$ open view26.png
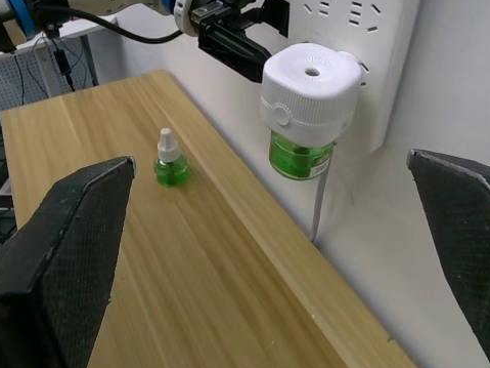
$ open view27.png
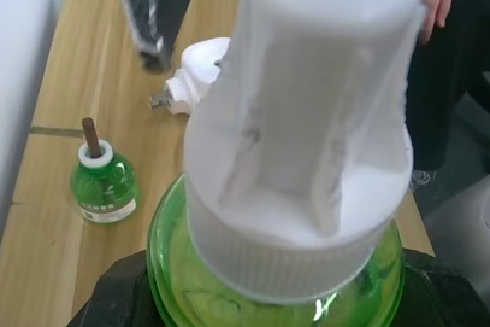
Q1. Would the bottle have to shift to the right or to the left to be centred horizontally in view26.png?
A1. right

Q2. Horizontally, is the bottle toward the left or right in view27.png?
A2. left

